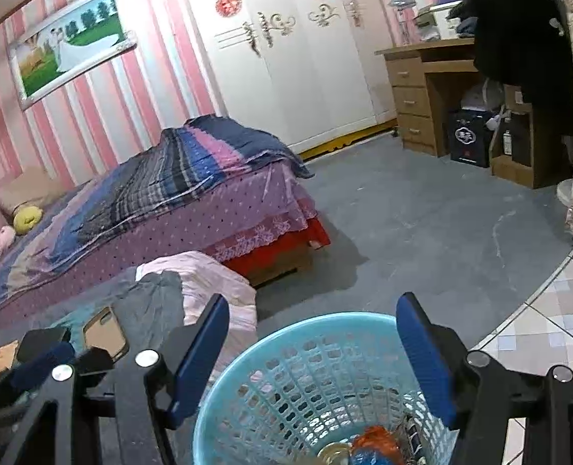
Give the depth of pixel (93, 194) relative to the camera.
158.1 cm
Give the depth of pixel (134, 277) relative to the camera.
54.8 cm
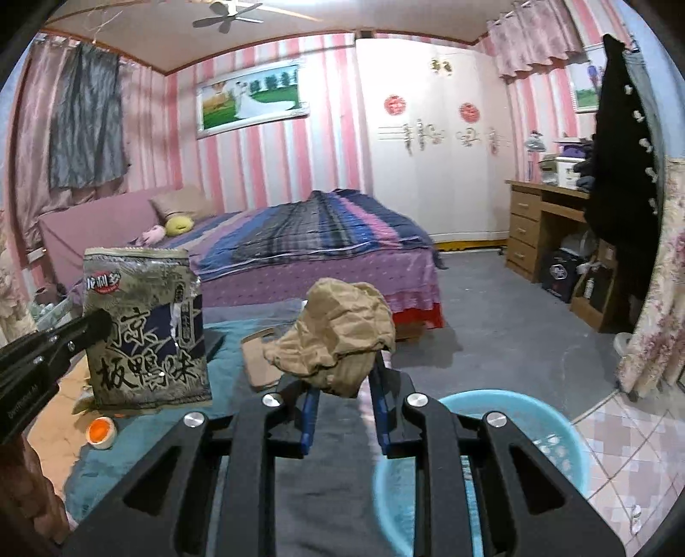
Give the depth of pixel (419, 115) relative to the camera.
193.2 cm
Give the depth of pixel (184, 367) relative to the camera.
16.4 cm
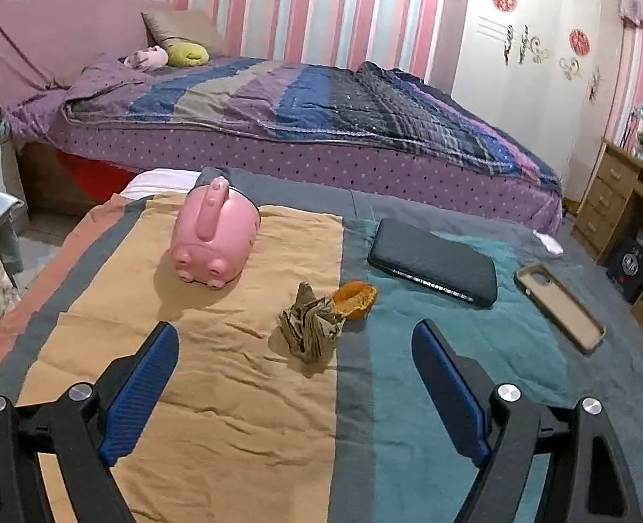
Give the depth of pixel (294, 341) relative to the camera.
25.3 cm
Give the depth of pixel (290, 442) relative to the camera.
19.2 cm
